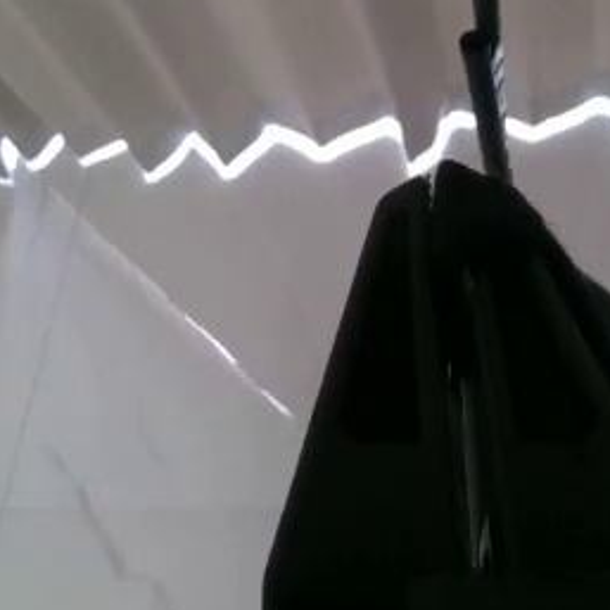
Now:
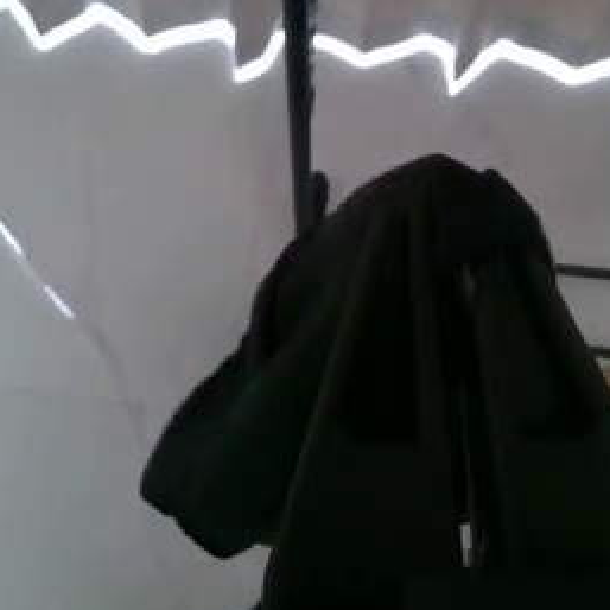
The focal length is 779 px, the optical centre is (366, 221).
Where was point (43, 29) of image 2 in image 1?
[227, 159]
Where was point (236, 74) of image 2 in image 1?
[409, 168]
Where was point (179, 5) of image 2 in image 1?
[346, 112]
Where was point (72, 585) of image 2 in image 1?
out of view
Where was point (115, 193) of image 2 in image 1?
[322, 304]
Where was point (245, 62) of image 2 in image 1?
[416, 155]
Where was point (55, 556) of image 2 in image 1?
out of view
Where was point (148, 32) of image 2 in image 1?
[321, 142]
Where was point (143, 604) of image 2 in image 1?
out of view
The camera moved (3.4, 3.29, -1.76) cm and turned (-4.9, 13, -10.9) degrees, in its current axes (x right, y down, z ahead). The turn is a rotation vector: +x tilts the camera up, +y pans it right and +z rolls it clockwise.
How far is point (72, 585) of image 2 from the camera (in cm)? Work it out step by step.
Same point in image 1: out of view, so can't triangulate
Depth: about 103.7 cm
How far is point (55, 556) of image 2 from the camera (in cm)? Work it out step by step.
Same point in image 1: out of view, so can't triangulate
Depth: about 105.2 cm
